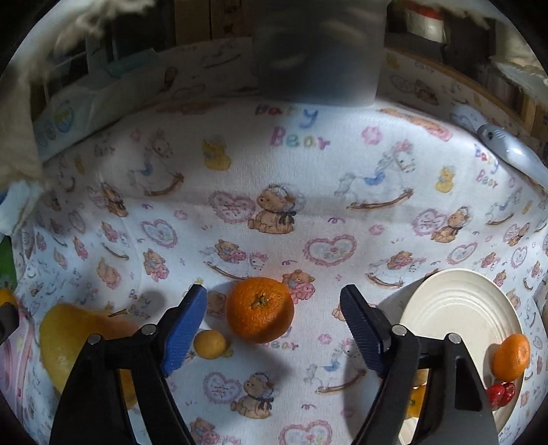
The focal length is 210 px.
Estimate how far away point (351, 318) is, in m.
0.09
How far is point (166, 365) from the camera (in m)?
0.06
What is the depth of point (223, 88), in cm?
14.4
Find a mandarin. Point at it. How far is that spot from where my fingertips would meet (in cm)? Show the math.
Where the fingertips would meet: at (275, 288), depth ≈ 12.9 cm
Mandarin: at (260, 309), depth ≈ 13.0 cm
Forward = object depth − fingertip depth = 13.0 − 12.9 = 0.1 cm
Right of the fingertips ≈ -1.0 cm
Down from the fingertips ≈ 1.5 cm
Straight-line distance = √(forward² + right² + down²) = √(0.1² + (-1.0)² + 1.5²) = 1.8 cm
